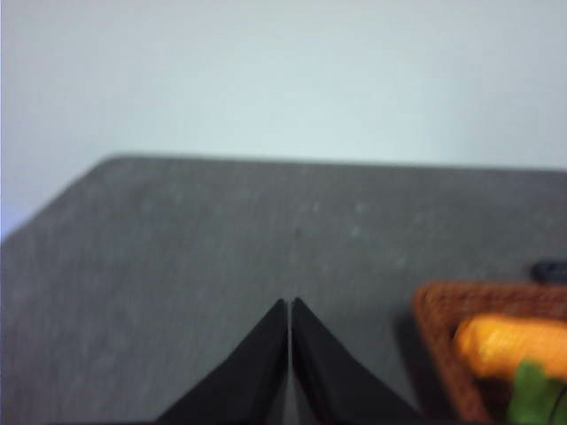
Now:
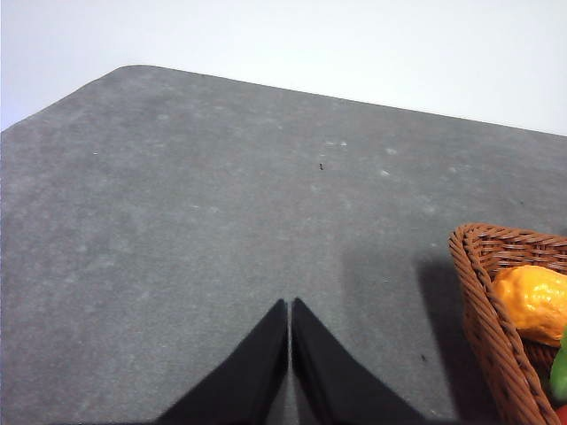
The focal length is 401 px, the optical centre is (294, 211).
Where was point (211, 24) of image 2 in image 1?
[183, 112]
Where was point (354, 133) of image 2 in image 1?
[325, 195]
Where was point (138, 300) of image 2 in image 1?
[140, 393]
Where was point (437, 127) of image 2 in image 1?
[400, 178]
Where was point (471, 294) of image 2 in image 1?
[433, 352]
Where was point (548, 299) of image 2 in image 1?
[504, 345]
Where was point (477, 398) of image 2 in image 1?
out of view
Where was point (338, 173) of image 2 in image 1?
[314, 237]
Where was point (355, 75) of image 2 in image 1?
[320, 140]
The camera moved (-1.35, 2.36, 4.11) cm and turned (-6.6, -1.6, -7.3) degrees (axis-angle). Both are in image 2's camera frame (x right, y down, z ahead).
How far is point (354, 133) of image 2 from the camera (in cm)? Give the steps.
Same point in image 1: (325, 195)
Lens distortion: small
Without the rotation = (325, 195) rotated by (6.6, 1.6, 7.3) degrees = (341, 153)
Parallax in y = 153 - 133 = 20 px
Pixels from centre = 153 - 211 = -58 px
Depth = (focal length * move down - pixels from centre * move ahead) / parallax = (401 * 2.36 - (-58) * 4.11) / 20 = (946.36 - (-238.38)) / 20 = 1184.74 / 20 = 59.2 cm
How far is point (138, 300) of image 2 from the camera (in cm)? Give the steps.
Same point in image 1: (140, 393)
Lens distortion: small
Without the rotation = (140, 393) rotated by (6.6, 1.6, 7.3) degrees = (141, 319)
Parallax in y = 319 - 300 = 19 px
Pixels from centre = 319 - 211 = 108 px
Depth = (focal length * move down - pixels from centre * move ahead) / parallax = (401 * 2.36 - 108 * 4.11) / 19 = (946.36 - 443.88) / 19 = 502.48 / 19 = 26.4 cm
